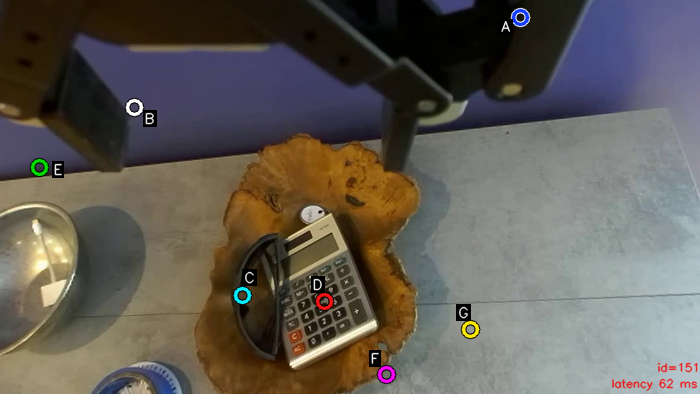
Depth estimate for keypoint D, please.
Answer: Looks like 49.7 centimetres.
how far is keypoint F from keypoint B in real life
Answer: About 48.0 centimetres.
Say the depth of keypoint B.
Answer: I'd say 64.8 centimetres.
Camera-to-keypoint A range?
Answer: Keypoint A sits about 8.8 centimetres away.
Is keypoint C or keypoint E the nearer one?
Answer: That's keypoint C.
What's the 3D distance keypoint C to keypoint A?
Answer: Around 47.5 centimetres, point to point.
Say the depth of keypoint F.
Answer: I'd estimate 48.3 centimetres.
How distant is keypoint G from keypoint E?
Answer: Approximately 68.4 centimetres.
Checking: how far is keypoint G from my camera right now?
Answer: 48.7 centimetres.
